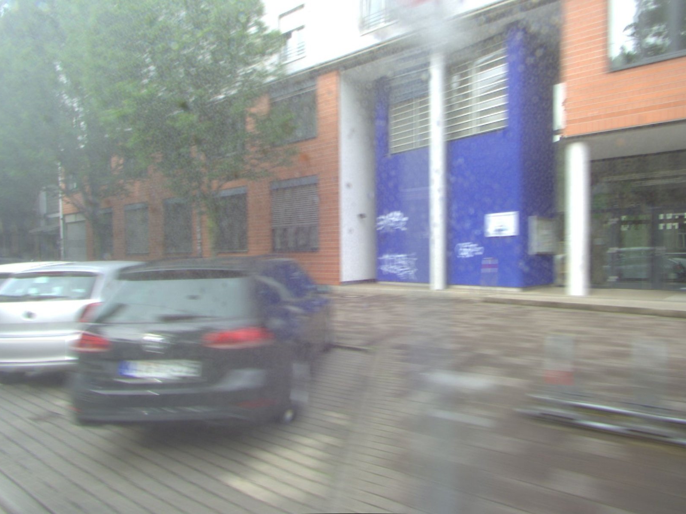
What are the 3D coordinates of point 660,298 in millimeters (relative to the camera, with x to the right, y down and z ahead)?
(7122, 902, 9245)

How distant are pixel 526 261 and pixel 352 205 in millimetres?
6015

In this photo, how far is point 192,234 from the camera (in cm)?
1909

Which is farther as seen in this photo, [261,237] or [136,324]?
[261,237]

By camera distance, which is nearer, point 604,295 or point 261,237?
point 604,295

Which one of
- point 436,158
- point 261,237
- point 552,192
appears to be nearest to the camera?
point 436,158

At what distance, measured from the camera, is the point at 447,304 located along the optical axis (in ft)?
33.8

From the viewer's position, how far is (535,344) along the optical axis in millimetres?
6126

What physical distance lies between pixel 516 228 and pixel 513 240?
1.01 ft

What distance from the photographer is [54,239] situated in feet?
96.6

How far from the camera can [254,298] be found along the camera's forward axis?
129 inches

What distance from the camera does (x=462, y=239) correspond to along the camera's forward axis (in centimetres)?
1209

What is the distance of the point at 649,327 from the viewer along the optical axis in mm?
6805

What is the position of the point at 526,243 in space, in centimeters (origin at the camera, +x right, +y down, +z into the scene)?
(488, -34, 1111)

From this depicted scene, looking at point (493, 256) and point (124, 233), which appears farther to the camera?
point (124, 233)

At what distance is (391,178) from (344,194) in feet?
5.35

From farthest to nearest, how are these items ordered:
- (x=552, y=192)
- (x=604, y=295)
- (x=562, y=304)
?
(x=552, y=192) > (x=604, y=295) > (x=562, y=304)

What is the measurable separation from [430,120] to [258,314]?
198 cm

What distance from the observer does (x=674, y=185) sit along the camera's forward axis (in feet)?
35.6

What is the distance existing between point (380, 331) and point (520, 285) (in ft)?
17.4

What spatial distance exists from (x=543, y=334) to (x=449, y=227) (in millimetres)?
6050

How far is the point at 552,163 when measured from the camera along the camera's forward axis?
12310mm

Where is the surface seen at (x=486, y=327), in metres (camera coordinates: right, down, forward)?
(2.57, 1.21, 7.45)
